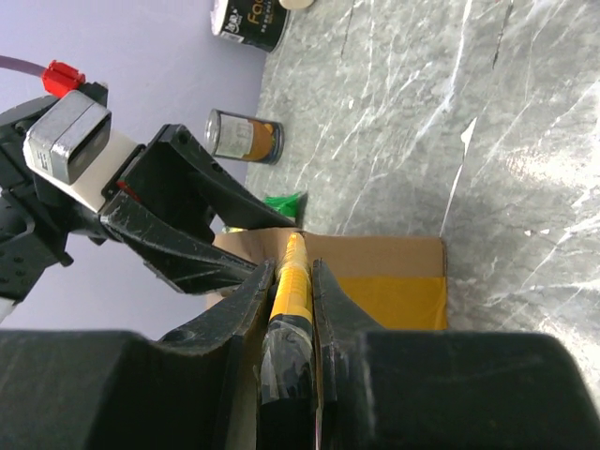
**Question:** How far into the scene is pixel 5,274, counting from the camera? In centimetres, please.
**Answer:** That's 29 centimetres.

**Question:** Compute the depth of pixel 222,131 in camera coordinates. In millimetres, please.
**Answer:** I'd say 543 millimetres.

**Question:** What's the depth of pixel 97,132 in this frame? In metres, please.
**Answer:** Maybe 0.22 metres.

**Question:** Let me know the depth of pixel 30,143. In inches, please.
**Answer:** Looks like 8 inches.

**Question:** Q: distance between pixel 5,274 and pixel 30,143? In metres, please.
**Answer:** Roughly 0.15 metres.

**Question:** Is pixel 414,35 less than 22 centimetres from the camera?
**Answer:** nope

